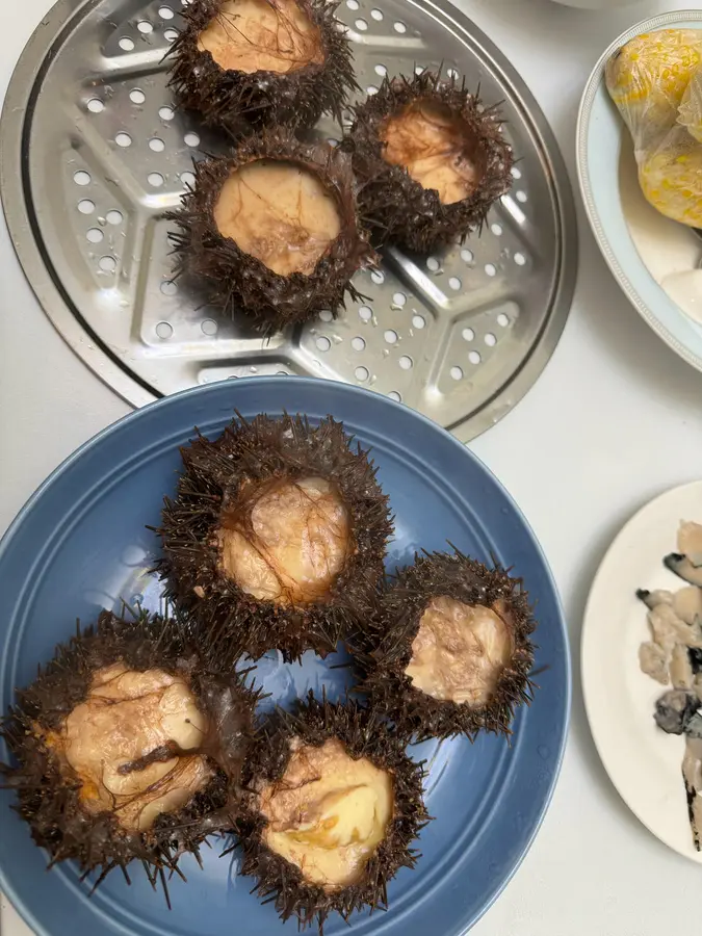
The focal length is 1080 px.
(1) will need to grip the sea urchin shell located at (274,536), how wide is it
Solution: About 0.094 m.
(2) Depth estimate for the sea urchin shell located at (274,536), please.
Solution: About 0.459 m.
